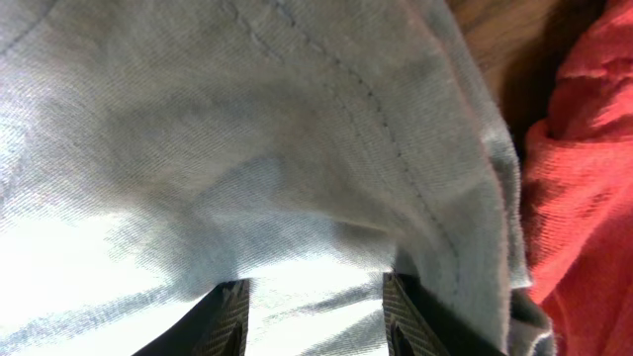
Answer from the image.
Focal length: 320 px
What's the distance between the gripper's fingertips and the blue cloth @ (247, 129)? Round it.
0.05 metres in a straight line.
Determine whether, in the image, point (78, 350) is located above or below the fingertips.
Point (78, 350) appears below the fingertips in the image.
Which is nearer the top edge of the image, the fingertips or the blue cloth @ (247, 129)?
The blue cloth @ (247, 129) is closer to the top edge than the fingertips.
